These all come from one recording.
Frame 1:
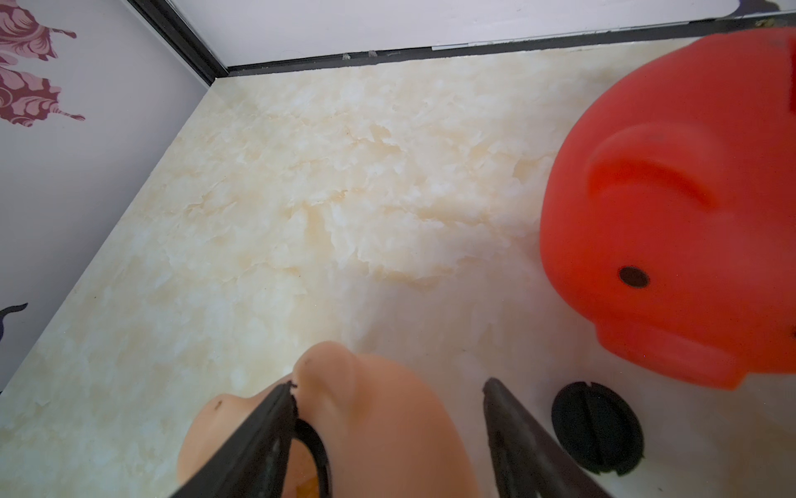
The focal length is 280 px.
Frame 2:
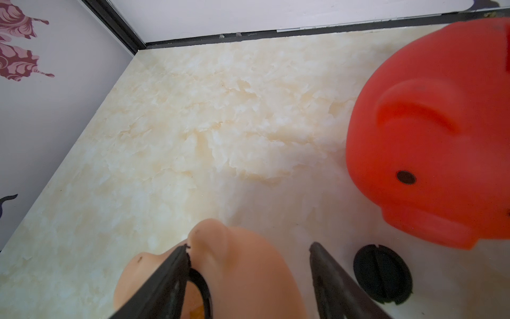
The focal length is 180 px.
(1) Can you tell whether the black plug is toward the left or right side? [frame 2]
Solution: right
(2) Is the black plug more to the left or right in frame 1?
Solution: right
